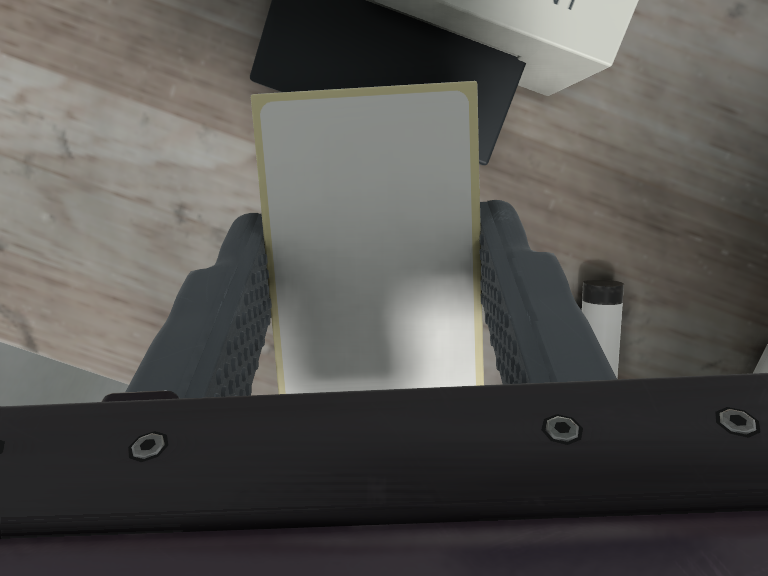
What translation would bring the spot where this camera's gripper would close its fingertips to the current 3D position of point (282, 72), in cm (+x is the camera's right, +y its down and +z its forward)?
(-3.4, -6.3, 4.6)

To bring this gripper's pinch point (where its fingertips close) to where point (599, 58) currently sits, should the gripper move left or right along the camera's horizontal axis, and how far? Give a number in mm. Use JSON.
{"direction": "right", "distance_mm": 67}

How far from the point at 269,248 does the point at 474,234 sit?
5.1cm

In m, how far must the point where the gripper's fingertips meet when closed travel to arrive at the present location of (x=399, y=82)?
0.08

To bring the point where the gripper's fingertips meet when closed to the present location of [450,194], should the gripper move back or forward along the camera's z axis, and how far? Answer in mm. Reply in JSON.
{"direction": "back", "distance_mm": 20}

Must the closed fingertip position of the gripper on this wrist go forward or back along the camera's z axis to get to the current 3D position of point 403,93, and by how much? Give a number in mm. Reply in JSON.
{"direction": "back", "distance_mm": 24}

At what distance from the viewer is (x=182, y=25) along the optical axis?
9.86 inches

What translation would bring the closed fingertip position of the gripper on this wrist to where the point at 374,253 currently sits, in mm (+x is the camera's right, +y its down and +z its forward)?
(0, 5, -17)

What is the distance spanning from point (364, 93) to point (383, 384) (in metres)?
0.07

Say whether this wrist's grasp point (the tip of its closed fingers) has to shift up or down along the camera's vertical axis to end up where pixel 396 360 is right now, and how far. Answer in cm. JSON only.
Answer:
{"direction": "down", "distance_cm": 3.2}

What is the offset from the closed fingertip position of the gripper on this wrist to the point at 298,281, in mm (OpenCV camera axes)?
(-19, 12, -15)

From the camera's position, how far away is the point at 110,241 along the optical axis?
27.0 cm

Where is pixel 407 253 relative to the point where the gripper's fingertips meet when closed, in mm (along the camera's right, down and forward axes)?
(8, 5, -17)

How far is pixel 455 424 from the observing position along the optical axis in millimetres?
72

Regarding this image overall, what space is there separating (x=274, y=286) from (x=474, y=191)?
55mm

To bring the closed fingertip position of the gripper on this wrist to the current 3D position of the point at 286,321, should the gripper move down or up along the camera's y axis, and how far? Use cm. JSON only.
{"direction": "down", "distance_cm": 2.2}

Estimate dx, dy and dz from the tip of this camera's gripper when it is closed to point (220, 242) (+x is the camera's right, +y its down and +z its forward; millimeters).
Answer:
(-72, -7, 105)

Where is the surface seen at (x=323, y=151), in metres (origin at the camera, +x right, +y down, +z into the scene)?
(-0.015, -0.033, 0.142)

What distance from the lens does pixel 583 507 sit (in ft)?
0.20

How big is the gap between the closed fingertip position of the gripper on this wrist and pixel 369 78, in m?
0.08
